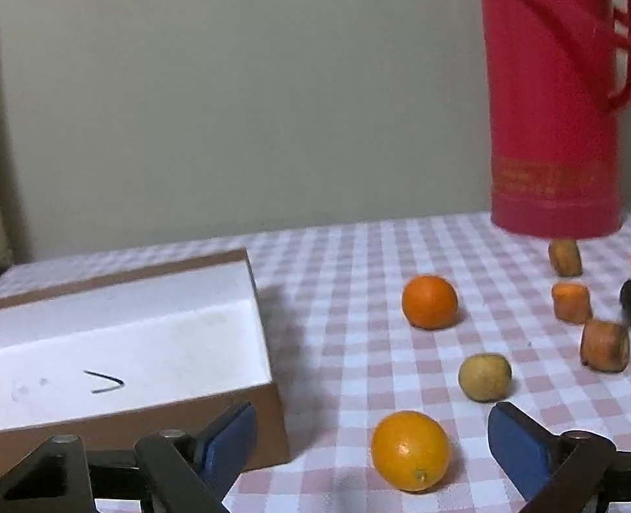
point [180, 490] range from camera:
0.077 meters
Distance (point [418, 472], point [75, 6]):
0.724 meters
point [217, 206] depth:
0.651 meters
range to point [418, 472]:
0.177 meters
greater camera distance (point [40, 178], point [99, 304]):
point [40, 178]
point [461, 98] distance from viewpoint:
0.568 meters
